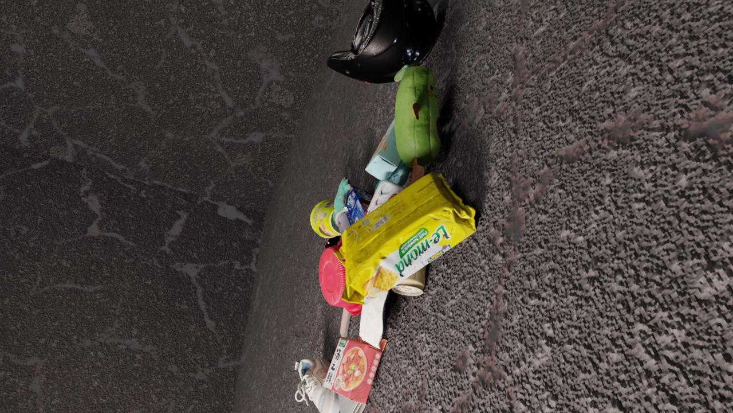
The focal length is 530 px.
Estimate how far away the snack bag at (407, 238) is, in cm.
86.4
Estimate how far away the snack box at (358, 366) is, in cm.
104.0
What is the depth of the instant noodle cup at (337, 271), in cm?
122.2
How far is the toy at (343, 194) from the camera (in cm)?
138.0
